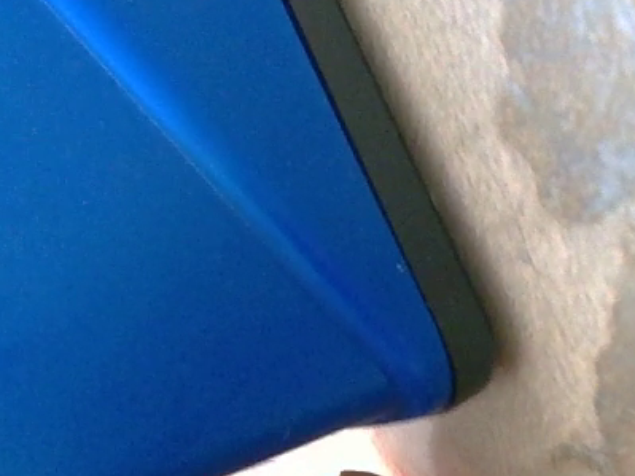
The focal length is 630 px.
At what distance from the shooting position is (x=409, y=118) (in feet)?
0.20

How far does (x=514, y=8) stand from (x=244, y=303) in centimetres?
3.1

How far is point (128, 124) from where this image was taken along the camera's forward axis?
5.3cm

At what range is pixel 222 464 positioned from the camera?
51 millimetres

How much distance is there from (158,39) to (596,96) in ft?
0.12

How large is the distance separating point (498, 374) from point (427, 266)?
0.01 metres

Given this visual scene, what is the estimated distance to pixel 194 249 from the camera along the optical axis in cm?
5.3

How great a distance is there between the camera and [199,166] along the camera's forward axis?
5.4 cm

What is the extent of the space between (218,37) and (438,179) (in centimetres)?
2.4

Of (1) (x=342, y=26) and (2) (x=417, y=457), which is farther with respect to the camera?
(2) (x=417, y=457)

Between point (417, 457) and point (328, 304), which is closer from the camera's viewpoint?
point (328, 304)

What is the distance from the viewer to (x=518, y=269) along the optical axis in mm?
55

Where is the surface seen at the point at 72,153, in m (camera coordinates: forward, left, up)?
(0.052, 0.020, 0.007)

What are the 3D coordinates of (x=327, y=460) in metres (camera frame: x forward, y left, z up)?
(0.120, -0.002, -0.043)

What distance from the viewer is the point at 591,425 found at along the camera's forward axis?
0.05m

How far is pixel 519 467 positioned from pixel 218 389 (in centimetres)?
3.4

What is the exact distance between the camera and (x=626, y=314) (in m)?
0.05

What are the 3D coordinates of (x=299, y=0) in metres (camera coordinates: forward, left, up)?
(0.061, 0.002, 0.022)

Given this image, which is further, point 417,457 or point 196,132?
point 417,457

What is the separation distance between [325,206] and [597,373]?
2.7 centimetres

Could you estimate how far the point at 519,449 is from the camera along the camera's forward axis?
63 mm
